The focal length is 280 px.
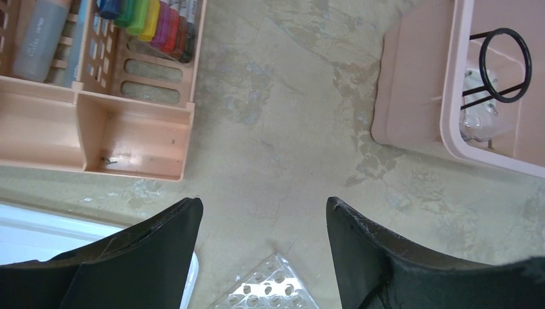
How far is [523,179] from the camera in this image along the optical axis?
1.665 feet

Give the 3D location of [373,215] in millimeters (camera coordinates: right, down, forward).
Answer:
(138, 83, 393)

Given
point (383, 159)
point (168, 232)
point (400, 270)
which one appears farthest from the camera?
point (383, 159)

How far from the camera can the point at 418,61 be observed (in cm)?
30.8

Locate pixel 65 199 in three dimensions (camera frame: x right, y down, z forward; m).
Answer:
(-0.208, 0.042, 0.269)

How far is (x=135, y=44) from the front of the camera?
287 millimetres

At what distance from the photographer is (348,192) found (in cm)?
37.8

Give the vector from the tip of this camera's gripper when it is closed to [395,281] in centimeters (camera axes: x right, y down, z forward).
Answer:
(3.6, 0.5, -8.3)

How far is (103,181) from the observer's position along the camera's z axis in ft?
0.919

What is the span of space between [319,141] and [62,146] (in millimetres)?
277

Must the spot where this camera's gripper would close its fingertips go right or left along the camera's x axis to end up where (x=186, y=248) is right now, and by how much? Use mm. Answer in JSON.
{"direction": "left", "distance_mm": 33}

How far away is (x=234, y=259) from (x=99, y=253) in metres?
0.271

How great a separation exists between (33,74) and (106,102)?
9.0 cm

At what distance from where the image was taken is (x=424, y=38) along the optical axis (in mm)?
306

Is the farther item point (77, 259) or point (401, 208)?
point (401, 208)

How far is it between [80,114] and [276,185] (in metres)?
0.213

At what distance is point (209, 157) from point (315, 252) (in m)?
0.184

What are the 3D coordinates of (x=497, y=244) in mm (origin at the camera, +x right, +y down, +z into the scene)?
(390, 155, 482)

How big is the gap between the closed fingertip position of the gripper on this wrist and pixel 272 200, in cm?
19.5

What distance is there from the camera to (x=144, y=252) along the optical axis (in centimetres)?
8.4

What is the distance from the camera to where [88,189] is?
0.276m

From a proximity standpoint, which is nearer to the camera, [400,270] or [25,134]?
[400,270]

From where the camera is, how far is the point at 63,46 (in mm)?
266

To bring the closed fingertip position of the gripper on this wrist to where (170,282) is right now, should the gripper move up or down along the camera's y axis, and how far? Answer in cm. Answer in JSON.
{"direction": "down", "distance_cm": 2.3}

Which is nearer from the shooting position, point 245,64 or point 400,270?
point 400,270

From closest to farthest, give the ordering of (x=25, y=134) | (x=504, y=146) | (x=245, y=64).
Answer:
(x=25, y=134)
(x=245, y=64)
(x=504, y=146)

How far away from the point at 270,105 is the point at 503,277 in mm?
315
